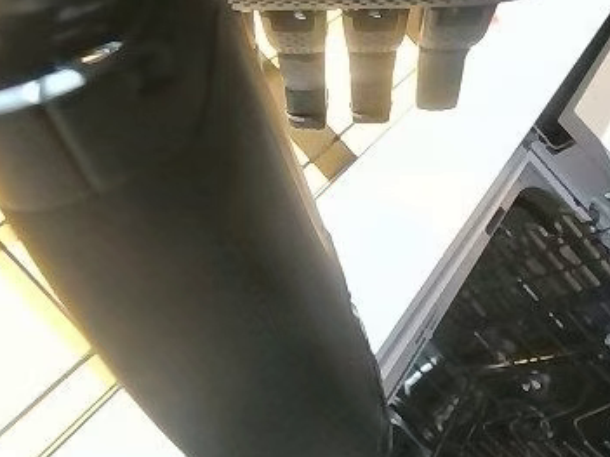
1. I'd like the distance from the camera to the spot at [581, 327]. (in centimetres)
52.7cm
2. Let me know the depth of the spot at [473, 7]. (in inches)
4.1in
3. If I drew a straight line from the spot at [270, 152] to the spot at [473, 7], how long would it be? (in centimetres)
6.3cm
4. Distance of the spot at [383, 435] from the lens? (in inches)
3.7in
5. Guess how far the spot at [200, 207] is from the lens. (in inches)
2.4in
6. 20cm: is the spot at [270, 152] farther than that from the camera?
no
